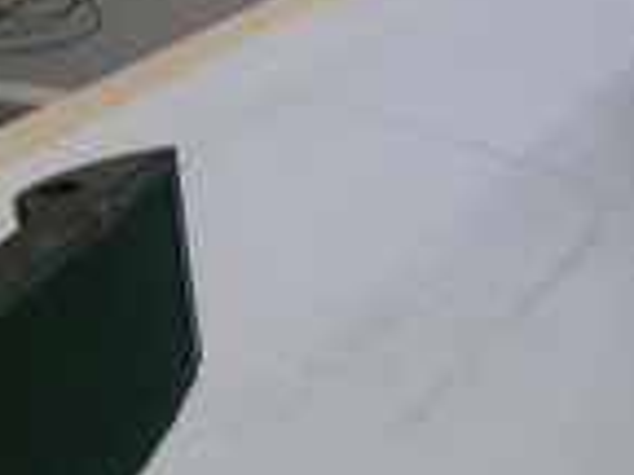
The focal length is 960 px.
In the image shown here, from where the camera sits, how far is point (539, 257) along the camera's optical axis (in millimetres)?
314

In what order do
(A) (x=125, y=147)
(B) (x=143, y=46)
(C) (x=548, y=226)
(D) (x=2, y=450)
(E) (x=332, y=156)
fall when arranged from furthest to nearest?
(B) (x=143, y=46), (A) (x=125, y=147), (E) (x=332, y=156), (C) (x=548, y=226), (D) (x=2, y=450)

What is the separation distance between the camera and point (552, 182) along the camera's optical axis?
35.0cm

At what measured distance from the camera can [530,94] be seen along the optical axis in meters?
0.409

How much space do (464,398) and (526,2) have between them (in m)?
0.288

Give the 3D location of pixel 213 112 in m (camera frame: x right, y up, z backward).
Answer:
(-0.044, 0.056, -0.442)

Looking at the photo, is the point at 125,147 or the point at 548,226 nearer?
the point at 548,226

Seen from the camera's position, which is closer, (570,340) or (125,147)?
(570,340)

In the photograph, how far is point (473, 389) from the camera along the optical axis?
10.75 inches

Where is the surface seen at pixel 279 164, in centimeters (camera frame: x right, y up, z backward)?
(-1.3, 3.0, -39.6)

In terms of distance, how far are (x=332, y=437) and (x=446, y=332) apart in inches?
1.94

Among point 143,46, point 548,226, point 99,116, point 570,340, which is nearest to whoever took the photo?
point 570,340

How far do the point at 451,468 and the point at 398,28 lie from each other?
288 mm

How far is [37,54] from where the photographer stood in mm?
2221

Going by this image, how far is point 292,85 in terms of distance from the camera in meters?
0.452

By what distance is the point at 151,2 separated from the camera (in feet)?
7.788

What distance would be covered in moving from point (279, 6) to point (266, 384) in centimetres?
35.4

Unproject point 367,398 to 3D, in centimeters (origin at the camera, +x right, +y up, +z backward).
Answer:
(1.5, -4.5, -27.9)

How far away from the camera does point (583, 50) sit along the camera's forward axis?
43.6 centimetres

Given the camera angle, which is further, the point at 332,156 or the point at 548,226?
the point at 332,156

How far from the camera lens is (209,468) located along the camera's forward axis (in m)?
0.271

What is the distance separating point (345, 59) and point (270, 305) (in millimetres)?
182

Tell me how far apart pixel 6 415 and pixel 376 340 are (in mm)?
231
